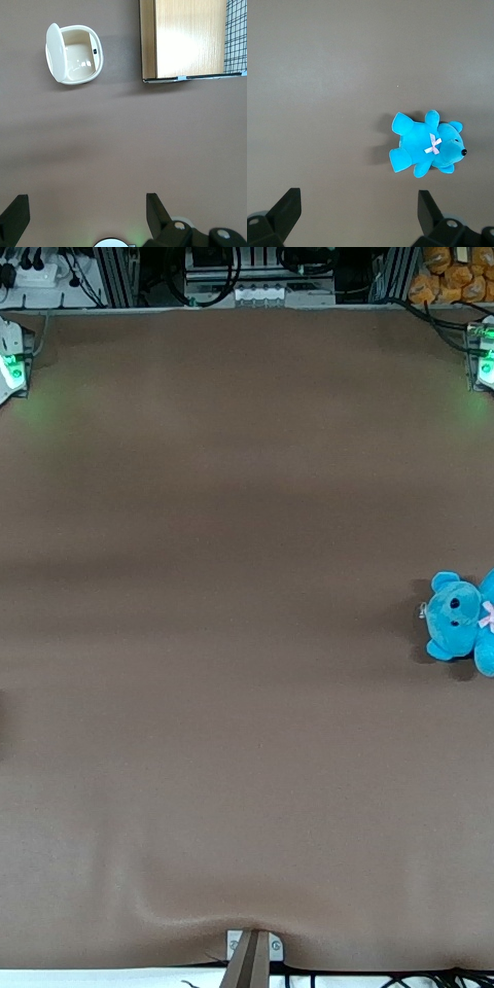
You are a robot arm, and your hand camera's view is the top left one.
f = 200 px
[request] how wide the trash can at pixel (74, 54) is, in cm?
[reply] About 13.6 cm
